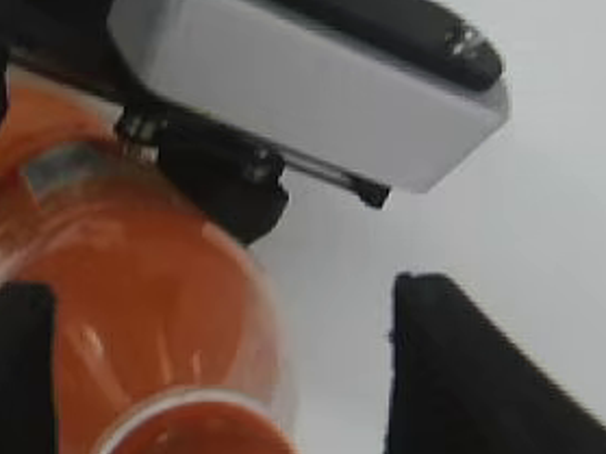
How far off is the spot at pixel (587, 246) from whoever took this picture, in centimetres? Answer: 42.5 cm
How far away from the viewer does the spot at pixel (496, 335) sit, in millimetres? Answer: 106 mm
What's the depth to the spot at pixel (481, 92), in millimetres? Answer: 178 mm
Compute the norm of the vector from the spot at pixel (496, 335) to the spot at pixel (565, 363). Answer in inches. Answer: 13.3 in
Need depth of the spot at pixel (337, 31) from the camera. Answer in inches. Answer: 6.5 in
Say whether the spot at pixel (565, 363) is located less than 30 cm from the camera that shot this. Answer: No
